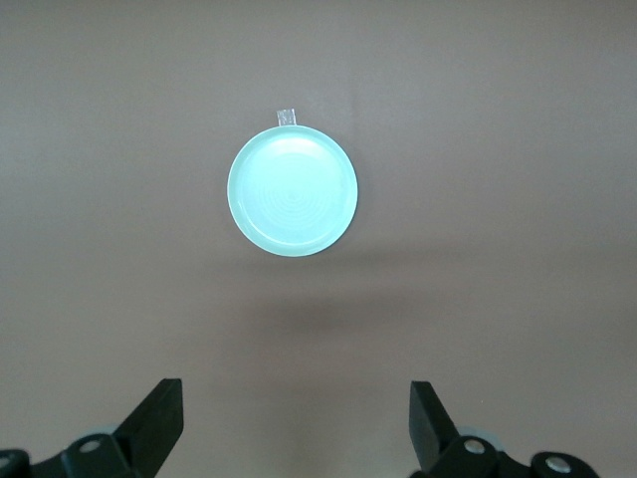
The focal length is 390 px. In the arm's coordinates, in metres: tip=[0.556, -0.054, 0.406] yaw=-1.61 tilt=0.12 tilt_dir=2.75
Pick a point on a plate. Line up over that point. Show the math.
Plate: at (293, 186)
Spot straight below the gripper: (326, 228)
Offset right in the picture ≈ -0.048 m
Offset up in the picture ≈ 0.061 m
Picture right, in the arm's axes = (cos(yaw), sin(yaw)) = (cos(-1.61), sin(-1.61)) = (-0.039, -0.999)
Picture up, in the arm's axes = (-sin(yaw), cos(yaw)) = (0.999, -0.039)
Move = offset right × picture right + offset up × picture up = -0.048 × (-0.039, -0.999) + 0.061 × (0.999, -0.039) = (0.063, 0.046) m
Target = tip + move = (0.556, -0.054) + (0.063, 0.046) = (0.619, -0.008) m
Distance to move = √(0.063² + 0.046²) = 0.078 m
Lined up already (within 0.02 m)? 0.078 ≥ 0.02, so no
